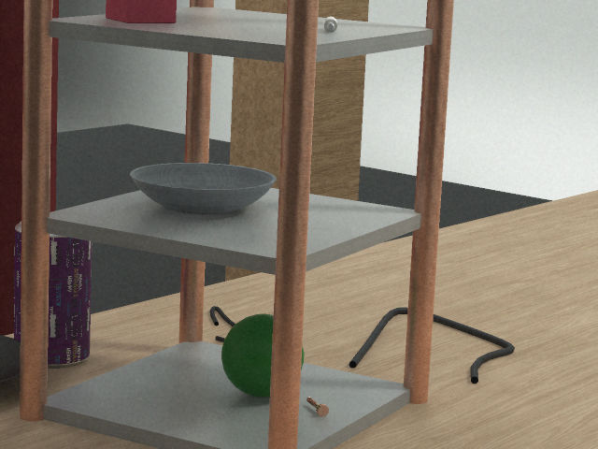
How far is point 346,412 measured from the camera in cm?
127.0

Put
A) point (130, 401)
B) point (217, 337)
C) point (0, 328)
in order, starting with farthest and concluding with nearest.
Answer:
point (0, 328)
point (217, 337)
point (130, 401)

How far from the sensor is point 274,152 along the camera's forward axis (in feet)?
14.418

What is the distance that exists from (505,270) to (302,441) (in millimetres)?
669

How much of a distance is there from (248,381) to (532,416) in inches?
9.42

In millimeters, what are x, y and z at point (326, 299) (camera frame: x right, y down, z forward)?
(28, 78, 1655)

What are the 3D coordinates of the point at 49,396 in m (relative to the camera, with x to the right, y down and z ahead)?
(-0.198, 0.136, 1.274)

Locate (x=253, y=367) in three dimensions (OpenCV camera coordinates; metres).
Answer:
(-0.036, 0.112, 1.262)

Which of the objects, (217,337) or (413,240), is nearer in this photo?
(413,240)

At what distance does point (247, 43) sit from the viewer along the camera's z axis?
110.9cm

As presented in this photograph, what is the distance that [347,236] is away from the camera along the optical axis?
1207 mm

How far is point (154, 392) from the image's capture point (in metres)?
1.296

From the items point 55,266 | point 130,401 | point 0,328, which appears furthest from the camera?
point 0,328

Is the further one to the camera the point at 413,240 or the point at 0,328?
the point at 0,328

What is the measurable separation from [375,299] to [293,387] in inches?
21.30

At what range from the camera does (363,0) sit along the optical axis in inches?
176.38

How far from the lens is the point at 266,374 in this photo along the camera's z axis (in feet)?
4.147

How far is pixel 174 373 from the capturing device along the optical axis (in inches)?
53.01

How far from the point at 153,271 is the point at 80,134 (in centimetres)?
259.2

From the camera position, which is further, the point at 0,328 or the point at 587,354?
the point at 0,328

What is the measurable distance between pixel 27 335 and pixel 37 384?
1.60 inches

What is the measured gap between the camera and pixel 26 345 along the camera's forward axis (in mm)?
1238

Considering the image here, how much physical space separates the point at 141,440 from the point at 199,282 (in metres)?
0.248
